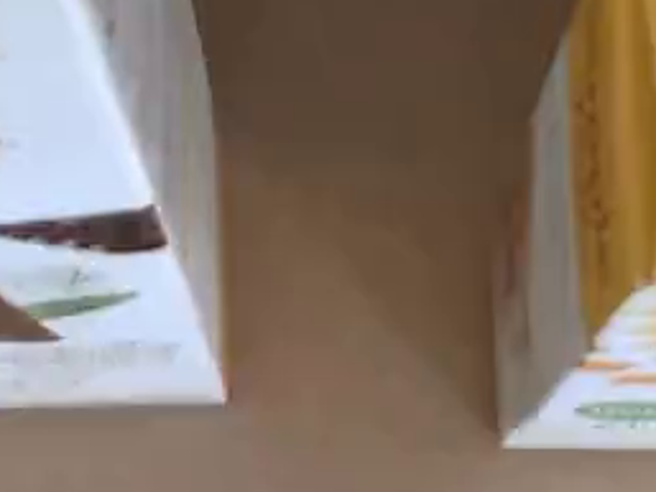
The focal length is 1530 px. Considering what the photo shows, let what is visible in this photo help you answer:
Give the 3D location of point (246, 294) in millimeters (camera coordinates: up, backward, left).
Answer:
(-9, -302, 16)

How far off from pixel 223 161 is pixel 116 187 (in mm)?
145

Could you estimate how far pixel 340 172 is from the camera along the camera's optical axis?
30.9 centimetres

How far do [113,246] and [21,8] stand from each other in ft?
0.214

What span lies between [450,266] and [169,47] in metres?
0.120

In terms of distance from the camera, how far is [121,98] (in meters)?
0.145

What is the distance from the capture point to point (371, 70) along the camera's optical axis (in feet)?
1.031

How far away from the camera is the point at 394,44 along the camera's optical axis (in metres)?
0.316

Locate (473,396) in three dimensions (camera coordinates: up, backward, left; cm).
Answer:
(-2.9, -29.7, -2.8)

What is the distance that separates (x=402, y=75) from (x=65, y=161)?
0.166 m

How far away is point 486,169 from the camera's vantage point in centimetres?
30.9

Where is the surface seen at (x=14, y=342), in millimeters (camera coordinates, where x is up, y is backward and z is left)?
(-15, -231, 47)

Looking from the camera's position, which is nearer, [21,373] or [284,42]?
[21,373]

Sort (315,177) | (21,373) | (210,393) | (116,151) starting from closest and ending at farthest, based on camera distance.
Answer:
(116,151) → (21,373) → (210,393) → (315,177)

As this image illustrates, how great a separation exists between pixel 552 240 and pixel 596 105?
40 mm

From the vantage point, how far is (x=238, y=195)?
307mm

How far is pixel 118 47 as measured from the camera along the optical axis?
143 millimetres

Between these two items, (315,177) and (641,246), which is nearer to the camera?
(641,246)

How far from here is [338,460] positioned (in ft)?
0.963

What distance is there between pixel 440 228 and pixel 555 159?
0.087 m

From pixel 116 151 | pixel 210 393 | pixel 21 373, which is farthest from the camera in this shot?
pixel 210 393

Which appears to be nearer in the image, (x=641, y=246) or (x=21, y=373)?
(x=641, y=246)

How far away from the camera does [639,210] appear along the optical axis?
0.170 m
